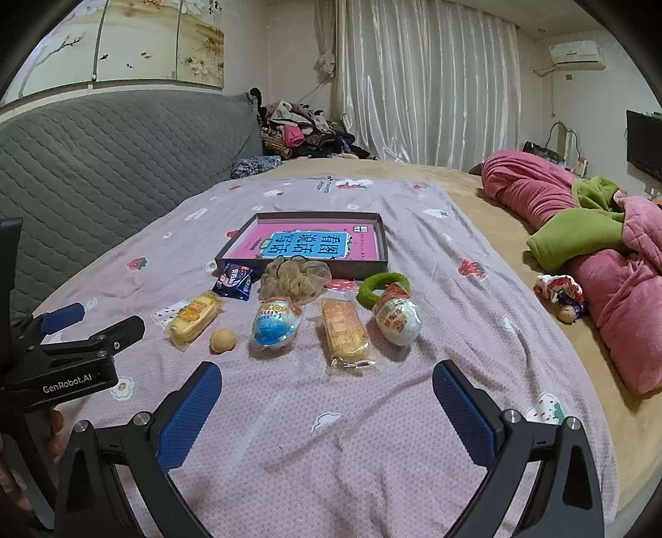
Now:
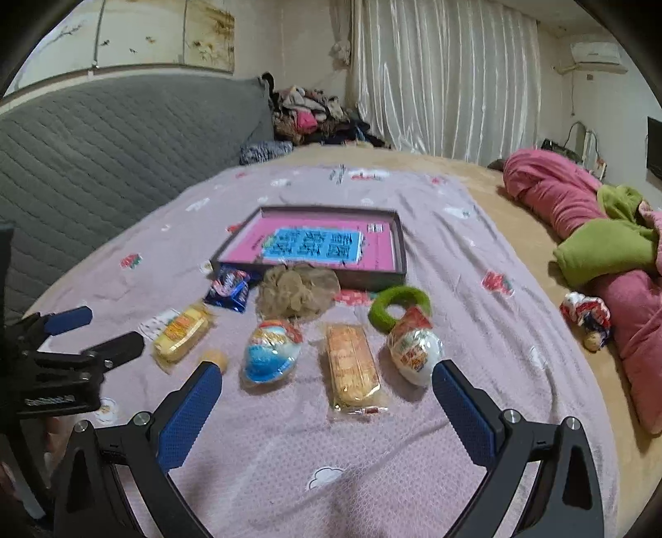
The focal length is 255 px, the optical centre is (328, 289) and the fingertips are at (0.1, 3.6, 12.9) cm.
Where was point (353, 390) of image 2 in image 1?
[347, 346]
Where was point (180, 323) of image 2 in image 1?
[193, 308]
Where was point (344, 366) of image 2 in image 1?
[338, 329]
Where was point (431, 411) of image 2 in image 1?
[415, 368]
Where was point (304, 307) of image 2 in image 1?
[302, 291]
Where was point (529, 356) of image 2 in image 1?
[501, 323]
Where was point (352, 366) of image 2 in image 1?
[344, 329]
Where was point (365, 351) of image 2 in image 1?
[354, 318]
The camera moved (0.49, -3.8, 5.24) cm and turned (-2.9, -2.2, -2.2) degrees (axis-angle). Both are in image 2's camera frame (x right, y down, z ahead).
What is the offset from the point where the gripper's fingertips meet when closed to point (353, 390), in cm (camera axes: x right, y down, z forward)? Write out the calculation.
Match in image 1: (347, 346)
Lens distortion: too large to triangulate
Depth ≈ 19.8 cm
Right of the camera ≈ 2.1 cm
Down from the camera ≈ 8.3 cm
From the fingertips = (right, down, depth) - fingertips = (2.1, 8.3, 19.8) - (0.1, 3.6, 12.9) = (2.0, 4.7, 6.9) cm
Between the fingers? no
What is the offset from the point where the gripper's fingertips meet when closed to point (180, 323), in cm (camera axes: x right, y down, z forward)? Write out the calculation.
Match in image 1: (193, 308)
Lens distortion: too large to triangulate
Depth ≈ 26.8 cm
Right of the camera ≈ -17.9 cm
Down from the camera ≈ 4.2 cm
From the fingertips = (right, down, depth) - fingertips = (-17.9, 4.2, 26.8) - (0.1, 3.6, 12.9) = (-18.0, 0.6, 13.9) cm
Between the fingers? no
